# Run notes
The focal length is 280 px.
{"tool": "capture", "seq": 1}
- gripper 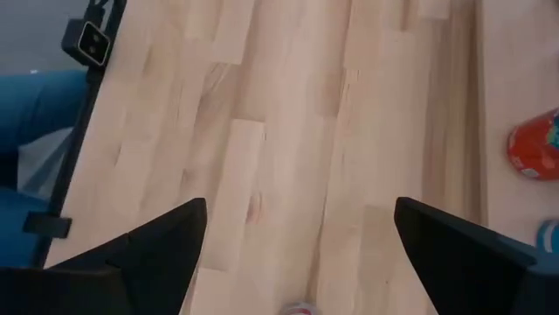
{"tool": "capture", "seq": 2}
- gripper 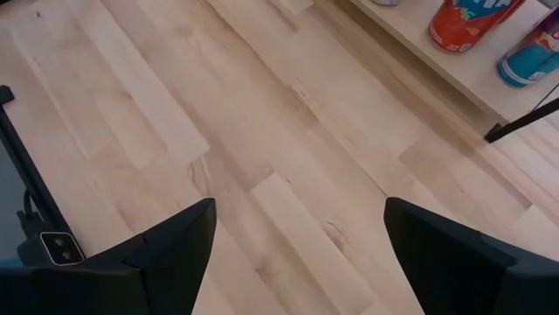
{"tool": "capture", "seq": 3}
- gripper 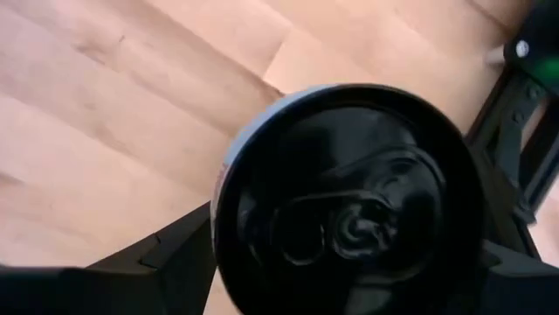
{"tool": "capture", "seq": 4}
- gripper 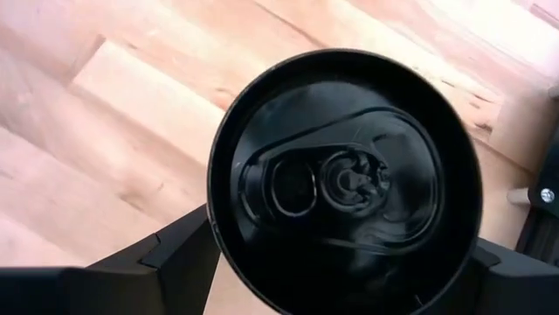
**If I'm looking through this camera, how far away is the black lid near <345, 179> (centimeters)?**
roughly 8.4 centimetres

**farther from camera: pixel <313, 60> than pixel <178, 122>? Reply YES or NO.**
NO

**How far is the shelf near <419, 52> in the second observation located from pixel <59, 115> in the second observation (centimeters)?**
roughly 50.7 centimetres

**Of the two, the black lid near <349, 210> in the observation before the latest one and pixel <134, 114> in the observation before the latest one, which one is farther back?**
pixel <134, 114> in the observation before the latest one

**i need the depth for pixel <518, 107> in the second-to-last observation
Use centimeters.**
roughly 20.8 centimetres

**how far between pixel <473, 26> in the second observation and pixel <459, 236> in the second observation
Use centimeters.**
roughly 35.9 centimetres

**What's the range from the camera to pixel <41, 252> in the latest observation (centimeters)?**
roughly 18.6 centimetres

